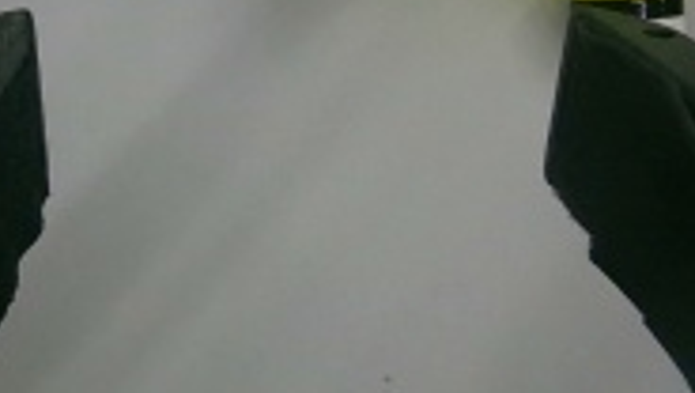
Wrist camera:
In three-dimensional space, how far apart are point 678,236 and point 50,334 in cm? 15.3
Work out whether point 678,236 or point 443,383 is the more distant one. point 443,383
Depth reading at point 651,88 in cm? 9.2
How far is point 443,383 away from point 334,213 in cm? 4.9
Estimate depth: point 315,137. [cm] 21.3
